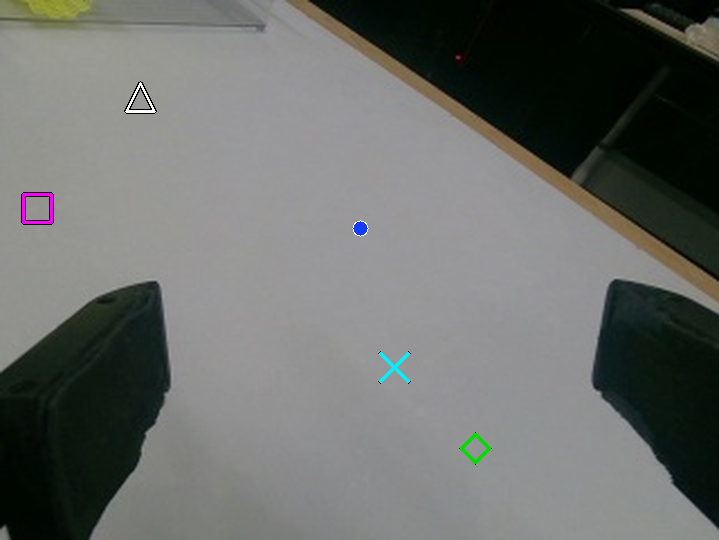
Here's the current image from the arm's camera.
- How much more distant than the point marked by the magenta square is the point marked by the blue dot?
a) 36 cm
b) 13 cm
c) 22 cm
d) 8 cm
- d) 8 cm
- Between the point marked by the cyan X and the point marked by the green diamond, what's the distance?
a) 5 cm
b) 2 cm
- a) 5 cm
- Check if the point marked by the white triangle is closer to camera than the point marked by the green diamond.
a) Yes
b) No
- b) No
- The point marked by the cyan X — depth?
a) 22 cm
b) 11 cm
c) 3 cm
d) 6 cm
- a) 22 cm
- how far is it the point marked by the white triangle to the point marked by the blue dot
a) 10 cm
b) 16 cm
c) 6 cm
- b) 16 cm
